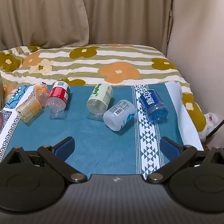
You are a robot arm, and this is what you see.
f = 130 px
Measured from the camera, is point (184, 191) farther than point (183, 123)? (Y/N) N.
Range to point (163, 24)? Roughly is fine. From the viewpoint of this photo, point (163, 24) is 46 inches away.
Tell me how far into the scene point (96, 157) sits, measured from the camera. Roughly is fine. Relative to the camera, point (96, 157) sits at a depth of 12 inches.
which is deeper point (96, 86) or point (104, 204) Of point (96, 86) and point (104, 204), the more distant from the viewpoint is point (96, 86).
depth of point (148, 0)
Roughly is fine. From the viewpoint of this photo, point (148, 0) is 39 inches away.
